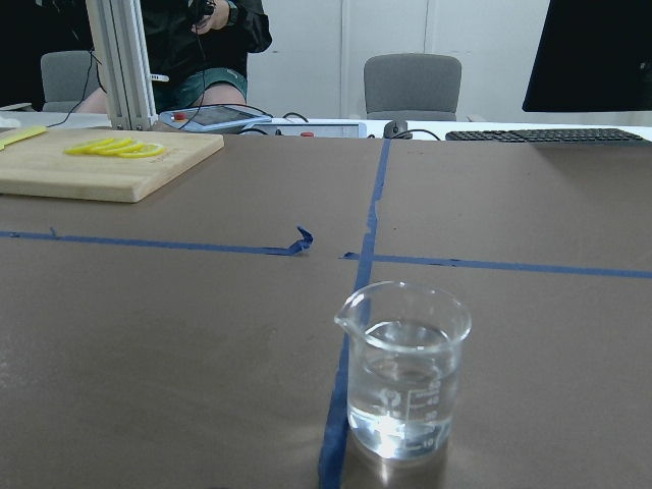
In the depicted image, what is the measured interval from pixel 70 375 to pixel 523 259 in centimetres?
31.5

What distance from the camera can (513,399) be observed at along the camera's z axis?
23.0 centimetres

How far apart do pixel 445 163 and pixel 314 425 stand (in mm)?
459

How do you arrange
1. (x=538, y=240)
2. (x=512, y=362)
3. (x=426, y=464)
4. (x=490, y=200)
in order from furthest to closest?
1. (x=490, y=200)
2. (x=538, y=240)
3. (x=512, y=362)
4. (x=426, y=464)

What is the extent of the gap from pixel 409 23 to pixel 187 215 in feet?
7.531

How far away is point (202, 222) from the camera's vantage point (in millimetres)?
432

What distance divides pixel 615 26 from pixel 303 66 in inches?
80.45

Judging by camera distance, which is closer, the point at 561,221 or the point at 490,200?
the point at 561,221

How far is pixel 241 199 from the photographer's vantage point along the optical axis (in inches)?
19.19

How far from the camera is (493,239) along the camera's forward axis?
0.398m

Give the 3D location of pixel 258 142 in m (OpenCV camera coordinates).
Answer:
(-0.104, -0.152, 0.709)

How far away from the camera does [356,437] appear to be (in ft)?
0.690

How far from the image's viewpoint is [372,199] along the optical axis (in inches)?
19.19

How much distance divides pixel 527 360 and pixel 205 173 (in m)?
0.428

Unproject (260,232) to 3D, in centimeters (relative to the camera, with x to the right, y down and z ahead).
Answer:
(-5.8, -0.9, 41.1)

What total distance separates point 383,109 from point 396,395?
213.2 centimetres

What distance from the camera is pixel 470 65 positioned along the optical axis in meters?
2.453

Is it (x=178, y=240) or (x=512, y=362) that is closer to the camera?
(x=512, y=362)

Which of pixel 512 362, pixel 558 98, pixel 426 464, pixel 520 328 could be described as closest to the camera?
pixel 426 464

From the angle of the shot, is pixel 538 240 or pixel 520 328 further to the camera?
pixel 538 240

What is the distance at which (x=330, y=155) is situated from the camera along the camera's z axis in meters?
0.639

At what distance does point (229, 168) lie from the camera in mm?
584

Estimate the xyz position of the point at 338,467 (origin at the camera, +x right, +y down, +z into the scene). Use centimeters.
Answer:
(0.5, 9.4, 19.7)
